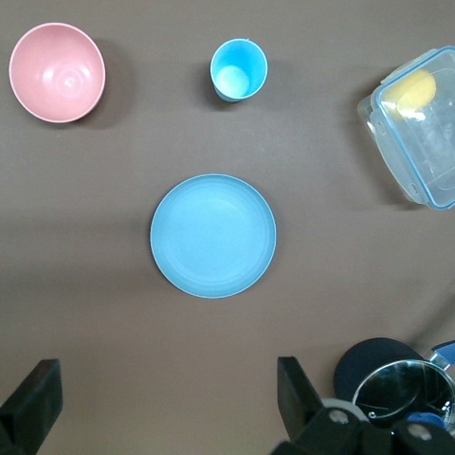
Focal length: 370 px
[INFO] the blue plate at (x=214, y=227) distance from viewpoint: 59.7 cm.
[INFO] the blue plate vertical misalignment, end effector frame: 1.1 cm up.
